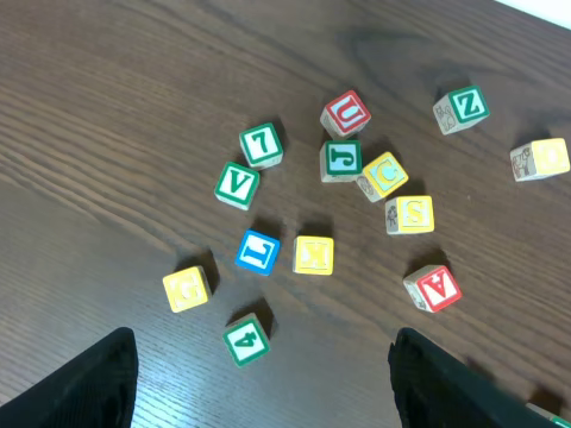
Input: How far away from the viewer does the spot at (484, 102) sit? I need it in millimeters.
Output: The camera is 345 mm from the spot at (484, 102).
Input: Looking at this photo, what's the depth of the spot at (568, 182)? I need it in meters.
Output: 0.373 m or so.
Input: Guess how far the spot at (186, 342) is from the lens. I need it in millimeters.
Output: Looks like 330 mm.
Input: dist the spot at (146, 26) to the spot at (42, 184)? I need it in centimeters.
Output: I'd say 17.9 cm.
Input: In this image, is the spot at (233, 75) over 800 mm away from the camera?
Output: No
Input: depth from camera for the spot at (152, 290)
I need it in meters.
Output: About 0.333 m.
